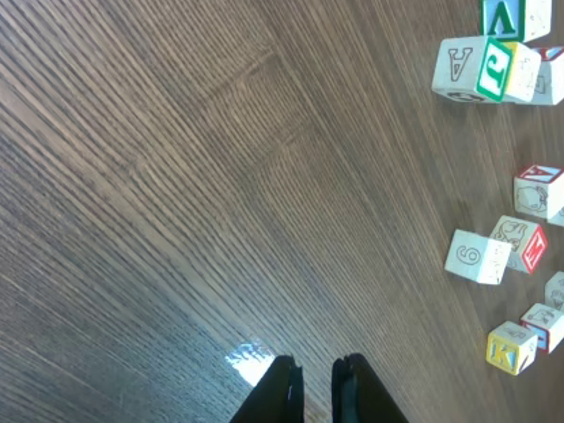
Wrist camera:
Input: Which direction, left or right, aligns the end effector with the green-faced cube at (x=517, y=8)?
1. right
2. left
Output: 1
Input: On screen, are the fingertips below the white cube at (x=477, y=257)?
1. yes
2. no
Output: 1
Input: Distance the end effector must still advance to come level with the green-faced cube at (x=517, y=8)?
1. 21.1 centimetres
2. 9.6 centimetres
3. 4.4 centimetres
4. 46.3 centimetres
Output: 1
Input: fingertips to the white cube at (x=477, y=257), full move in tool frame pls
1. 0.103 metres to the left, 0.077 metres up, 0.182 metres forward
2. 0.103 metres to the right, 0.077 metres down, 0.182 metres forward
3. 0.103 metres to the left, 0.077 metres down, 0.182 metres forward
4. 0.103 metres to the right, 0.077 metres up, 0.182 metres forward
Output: 2
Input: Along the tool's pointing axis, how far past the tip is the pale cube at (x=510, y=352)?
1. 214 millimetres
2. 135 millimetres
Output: 1
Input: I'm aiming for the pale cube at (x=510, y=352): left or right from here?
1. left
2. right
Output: 2
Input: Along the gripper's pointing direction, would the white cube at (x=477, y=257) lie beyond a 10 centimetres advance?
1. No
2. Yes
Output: 2
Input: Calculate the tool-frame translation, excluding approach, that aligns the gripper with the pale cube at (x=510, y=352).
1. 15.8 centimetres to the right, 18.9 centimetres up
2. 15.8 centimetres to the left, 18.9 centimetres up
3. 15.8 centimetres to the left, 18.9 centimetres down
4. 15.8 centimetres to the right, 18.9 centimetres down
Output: 4
